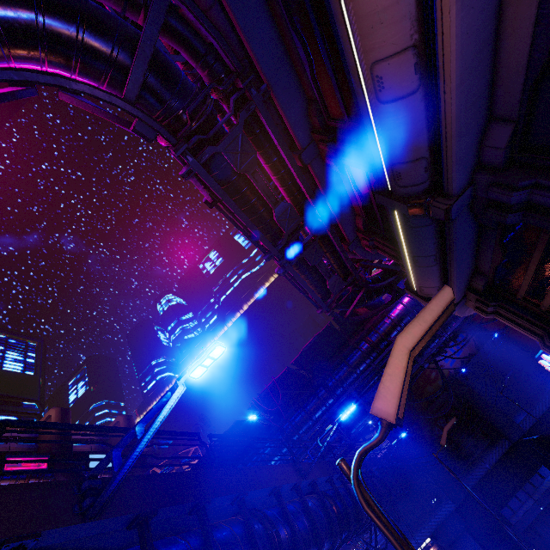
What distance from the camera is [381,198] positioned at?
625 centimetres

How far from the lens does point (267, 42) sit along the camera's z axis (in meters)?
6.38

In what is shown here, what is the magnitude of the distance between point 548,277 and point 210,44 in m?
9.26

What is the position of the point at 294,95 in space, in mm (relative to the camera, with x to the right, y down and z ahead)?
(518, -4798, 7363)

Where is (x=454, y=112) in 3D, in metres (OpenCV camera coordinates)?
(2.54, -2.31, 3.90)

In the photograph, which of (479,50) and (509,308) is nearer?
(479,50)

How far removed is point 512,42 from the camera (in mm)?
3480

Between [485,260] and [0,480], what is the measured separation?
65171mm

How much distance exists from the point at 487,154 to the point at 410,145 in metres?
1.33

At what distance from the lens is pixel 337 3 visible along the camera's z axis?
139 inches

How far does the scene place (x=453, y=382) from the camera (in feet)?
90.4

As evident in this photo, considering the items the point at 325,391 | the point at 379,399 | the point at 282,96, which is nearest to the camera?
the point at 379,399

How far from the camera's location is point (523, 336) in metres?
24.5

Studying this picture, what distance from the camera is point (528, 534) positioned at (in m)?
20.8

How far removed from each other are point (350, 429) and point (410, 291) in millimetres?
14470

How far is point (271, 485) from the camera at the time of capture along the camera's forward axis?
27.6 ft

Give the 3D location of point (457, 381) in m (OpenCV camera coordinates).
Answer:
(18.05, 10.58, 27.19)

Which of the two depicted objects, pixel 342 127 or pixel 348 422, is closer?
pixel 342 127

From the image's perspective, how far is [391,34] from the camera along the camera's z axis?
3459 mm

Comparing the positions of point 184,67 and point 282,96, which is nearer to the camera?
point 282,96

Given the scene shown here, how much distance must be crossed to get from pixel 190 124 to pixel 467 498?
35.3 metres

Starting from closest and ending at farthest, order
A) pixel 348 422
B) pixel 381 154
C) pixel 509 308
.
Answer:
pixel 381 154 → pixel 509 308 → pixel 348 422

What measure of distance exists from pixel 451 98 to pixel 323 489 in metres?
16.0
